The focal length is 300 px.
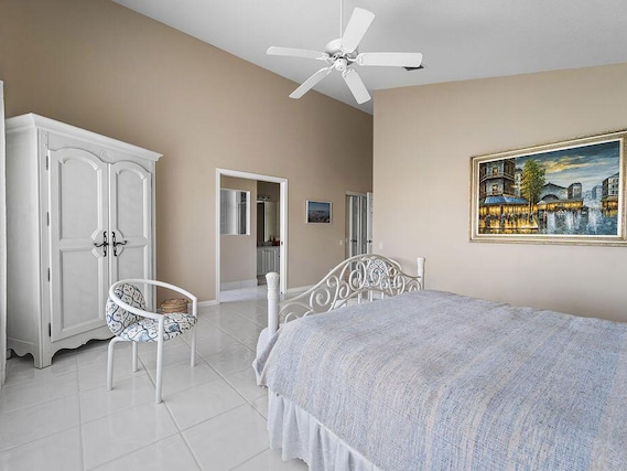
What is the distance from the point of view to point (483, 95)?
3732 mm

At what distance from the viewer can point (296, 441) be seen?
4.80 feet

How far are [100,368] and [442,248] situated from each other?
3.90m

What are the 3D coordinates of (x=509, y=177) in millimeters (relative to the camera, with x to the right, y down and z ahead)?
(2258, -674, 3538)

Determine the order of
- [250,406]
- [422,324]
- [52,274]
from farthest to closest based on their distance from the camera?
1. [52,274]
2. [250,406]
3. [422,324]

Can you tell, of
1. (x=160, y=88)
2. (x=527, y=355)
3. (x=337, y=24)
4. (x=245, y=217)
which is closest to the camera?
(x=527, y=355)

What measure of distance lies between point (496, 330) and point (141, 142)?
13.3ft

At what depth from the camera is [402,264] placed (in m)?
4.36

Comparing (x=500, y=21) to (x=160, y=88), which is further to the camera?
(x=160, y=88)

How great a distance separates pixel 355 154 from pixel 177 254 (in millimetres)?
4175

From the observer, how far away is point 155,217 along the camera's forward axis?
371cm

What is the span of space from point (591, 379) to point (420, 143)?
3659 mm

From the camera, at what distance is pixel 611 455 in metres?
0.72

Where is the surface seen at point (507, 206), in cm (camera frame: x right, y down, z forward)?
(225, -33, 356)

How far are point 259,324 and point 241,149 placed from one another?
2665 mm

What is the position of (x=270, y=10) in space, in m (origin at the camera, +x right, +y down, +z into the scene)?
(-0.46, -2.39, 3.19)

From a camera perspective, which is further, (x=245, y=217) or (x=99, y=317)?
(x=245, y=217)

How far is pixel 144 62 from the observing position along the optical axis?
3.69 m

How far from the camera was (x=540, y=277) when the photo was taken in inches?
133

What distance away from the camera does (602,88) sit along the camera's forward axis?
3.01 metres

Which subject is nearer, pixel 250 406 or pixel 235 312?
pixel 250 406

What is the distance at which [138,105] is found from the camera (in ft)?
12.0

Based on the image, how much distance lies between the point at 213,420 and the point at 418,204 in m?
3.54
